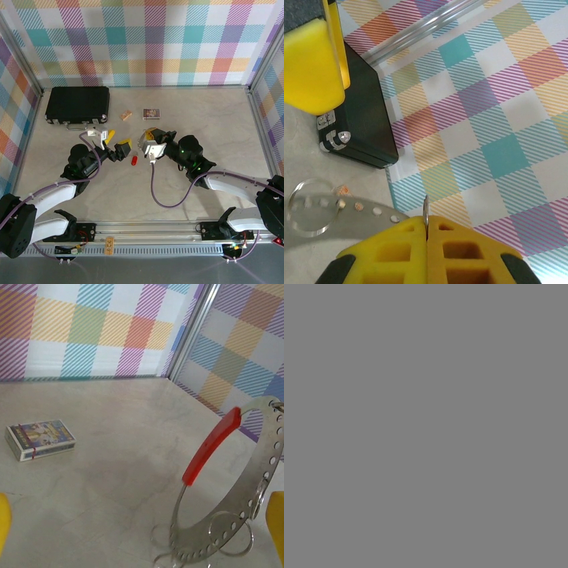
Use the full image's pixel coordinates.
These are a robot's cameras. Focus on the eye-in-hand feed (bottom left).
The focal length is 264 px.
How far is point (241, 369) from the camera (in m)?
0.779
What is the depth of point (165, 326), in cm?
79.2
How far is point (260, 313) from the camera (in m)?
0.726
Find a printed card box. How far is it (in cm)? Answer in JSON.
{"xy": [40, 439], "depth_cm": 38.6}
